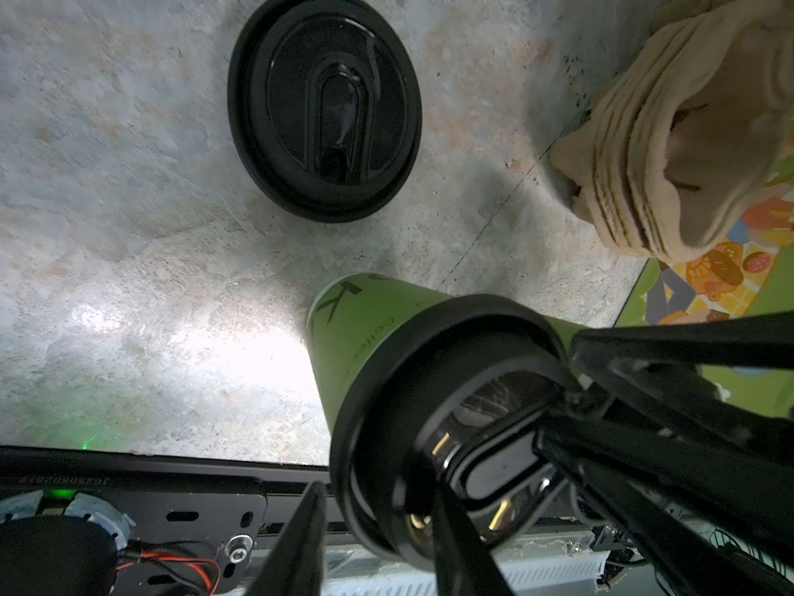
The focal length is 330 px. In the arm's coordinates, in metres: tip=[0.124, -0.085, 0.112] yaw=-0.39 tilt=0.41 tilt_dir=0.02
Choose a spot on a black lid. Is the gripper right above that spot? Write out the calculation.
Black lid: at (324, 102)
Spot straight below the gripper: (368, 500)
Gap right in the picture ≈ 0.014 m (as if seen from straight overhead; perspective puts the point's pixel left of the landing spot)
Gap up in the picture ≈ 0.111 m
Picture right, in the arm's axes = (cos(yaw), sin(yaw)) = (cos(-0.39), sin(-0.39)) = (0.925, -0.380)
Picture up, in the arm's axes = (-sin(yaw), cos(yaw)) = (0.380, 0.925)
Move = gap right × picture right + gap up × picture up = 0.014 × (0.925, -0.380) + 0.111 × (0.380, 0.925) = (0.055, 0.097) m
New position = tip + move = (0.124, -0.085) + (0.055, 0.097) = (0.179, 0.012) m
Distance to move = √(0.055² + 0.097²) = 0.112 m
Lined up (within 0.02 m)? 0.112 ≥ 0.02, so no
